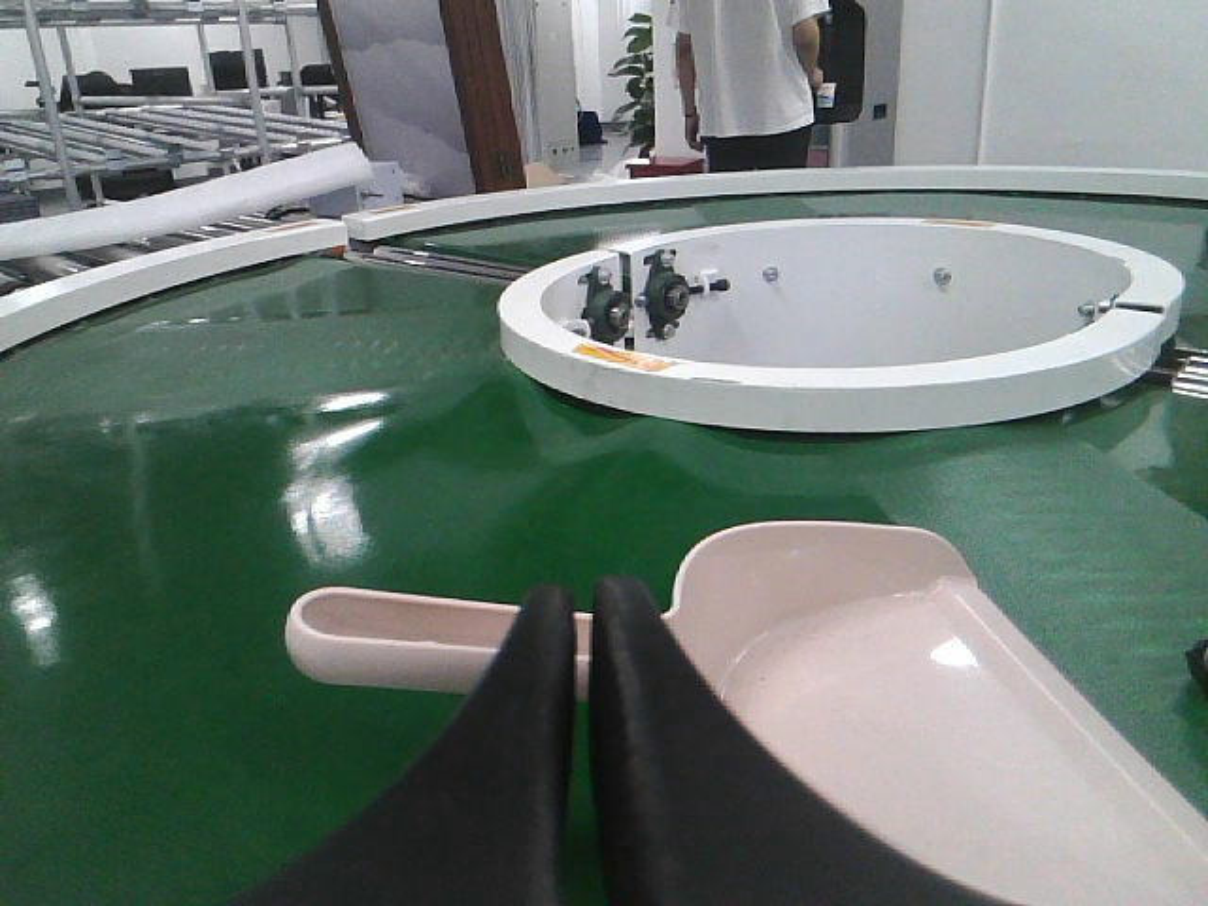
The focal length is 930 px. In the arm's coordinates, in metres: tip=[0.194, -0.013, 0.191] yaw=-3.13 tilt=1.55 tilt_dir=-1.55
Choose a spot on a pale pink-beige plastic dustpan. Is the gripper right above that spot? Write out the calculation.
Pale pink-beige plastic dustpan: at (906, 697)
Spot straight below the gripper: (585, 645)
Gap right in the image: about 0.120 m
Gap up in the image: about 0.196 m (measured parallel to the ground, though from here the point appears below the landing spot)
Image right, in the arm's axes = (cos(yaw), sin(yaw)) = (cos(-3.13), sin(-3.13)) = (-1.000, -0.012)
Image up, in the arm's axes = (-sin(yaw), cos(yaw)) = (0.012, -1.000)
Move = gap right * image right + gap up * image up = 0.120 * (-1.000, -0.012) + 0.196 * (0.012, -1.000) = (-0.118, -0.197) m
Target = tip + move = (0.194, -0.013) + (-0.118, -0.197) = (0.076, -0.210) m
Length of the move = sqrt((-0.118)^2 + (-0.197)^2) = 0.230 m
Lined up (within 0.02 m)? 0.230 >= 0.02, so no
